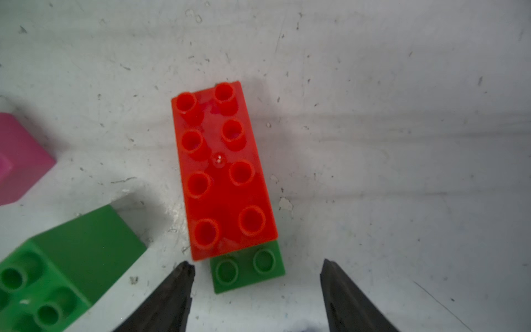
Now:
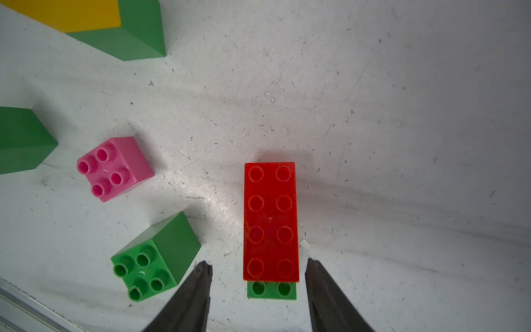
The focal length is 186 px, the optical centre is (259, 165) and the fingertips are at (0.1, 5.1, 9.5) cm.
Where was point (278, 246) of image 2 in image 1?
[234, 191]
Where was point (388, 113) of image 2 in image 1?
[343, 8]
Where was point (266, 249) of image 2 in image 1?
[217, 202]
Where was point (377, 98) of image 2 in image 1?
out of view
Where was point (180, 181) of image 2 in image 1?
[97, 162]
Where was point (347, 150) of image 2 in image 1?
[307, 66]
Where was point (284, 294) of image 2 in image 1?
[266, 269]
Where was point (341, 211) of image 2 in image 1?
[319, 147]
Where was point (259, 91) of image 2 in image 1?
[177, 12]
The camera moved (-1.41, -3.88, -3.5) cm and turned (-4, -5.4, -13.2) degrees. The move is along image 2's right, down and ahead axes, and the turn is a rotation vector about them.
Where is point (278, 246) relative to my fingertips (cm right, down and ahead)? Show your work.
Match in image 1: (234, 191)
Lens distortion: small
Corrected for the turn = (234, 191) rotated by (4, 5.4, 13.2) degrees = (248, 174)
Disparity in y = 174 - 246 = -72 px
Pixels from centre = 174 - 165 = 9 px
Depth = (focal length * move down - pixels from centre * move ahead) / disparity = (186 * (-3.88) - 9 * (-3.5)) / (-72) = (-721.68 - (-31.5)) / (-72) = -690.18 / (-72) = 9.6 cm
Right of the camera ~ 1.0 cm
Down from the camera ~ 3.9 cm
Offset = (right, down, depth) - fingertips = (1.0, 3.9, 9.6) - (0.1, 5.1, 9.5) = (0.9, -1.2, 0.1) cm
Between the fingers? maybe
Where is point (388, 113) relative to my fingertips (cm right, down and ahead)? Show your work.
Match in image 1: (343, 8)
Lens distortion: small
Corrected for the turn = (343, 8) rotated by (4, 5.4, 13.2) degrees = (412, 3)
Disparity in y = 3 - 113 = -110 px
Pixels from centre = 3 - 165 = -162 px
Depth = (focal length * move down - pixels from centre * move ahead) / disparity = (186 * (-3.88) - (-162) * (-3.5)) / (-110) = (-721.68 - 567) / (-110) = -1288.68 / (-110) = 11.7 cm
Right of the camera ~ 8.2 cm
Down from the camera ~ -3.1 cm
Offset = (right, down, depth) - fingertips = (8.2, -3.1, 11.7) - (0.1, 5.1, 9.5) = (8.1, -8.2, 2.2) cm
Between the fingers? no
